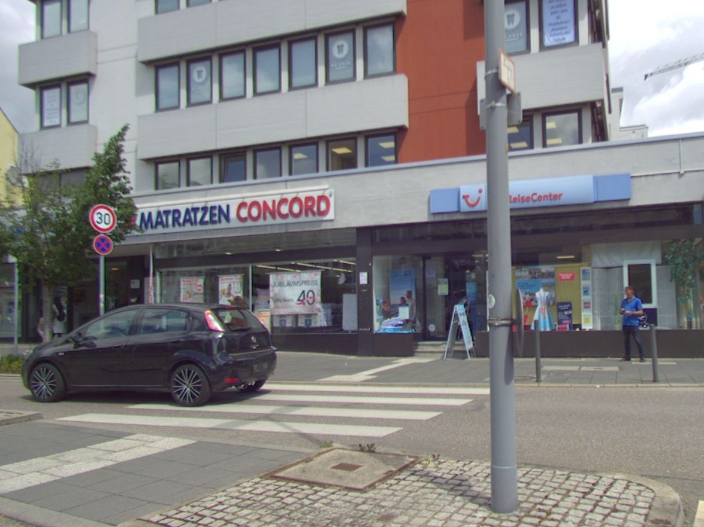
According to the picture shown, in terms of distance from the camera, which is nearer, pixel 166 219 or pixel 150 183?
pixel 166 219

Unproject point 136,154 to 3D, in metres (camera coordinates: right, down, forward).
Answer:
(-8.03, -3.99, 24.11)

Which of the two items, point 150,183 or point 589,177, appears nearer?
point 589,177

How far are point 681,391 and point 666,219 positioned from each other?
692 cm

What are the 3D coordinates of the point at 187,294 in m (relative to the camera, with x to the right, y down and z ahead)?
(-4.93, 0.92, 18.95)

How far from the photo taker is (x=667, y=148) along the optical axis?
13.0 m

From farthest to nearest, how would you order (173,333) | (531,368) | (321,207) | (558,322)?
(321,207) → (558,322) → (531,368) → (173,333)

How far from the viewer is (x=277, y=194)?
17041mm

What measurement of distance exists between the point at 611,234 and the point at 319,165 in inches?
495

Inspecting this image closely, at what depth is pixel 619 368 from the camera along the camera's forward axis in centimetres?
1133

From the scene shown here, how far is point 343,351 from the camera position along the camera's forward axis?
16.5 metres

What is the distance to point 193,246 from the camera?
2017 centimetres

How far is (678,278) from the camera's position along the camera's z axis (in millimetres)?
13128

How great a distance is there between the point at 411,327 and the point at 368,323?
4.22ft

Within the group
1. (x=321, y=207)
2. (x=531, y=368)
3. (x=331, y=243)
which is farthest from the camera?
(x=331, y=243)

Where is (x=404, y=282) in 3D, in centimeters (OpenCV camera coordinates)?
(149, 51, 1653)

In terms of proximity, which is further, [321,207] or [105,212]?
[321,207]

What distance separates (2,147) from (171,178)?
19.5 m

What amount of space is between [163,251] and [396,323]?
827cm

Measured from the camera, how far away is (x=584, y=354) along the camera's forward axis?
1364 centimetres

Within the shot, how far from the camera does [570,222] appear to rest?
1481 centimetres

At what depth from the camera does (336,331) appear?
748 inches

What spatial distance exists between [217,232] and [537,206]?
937cm
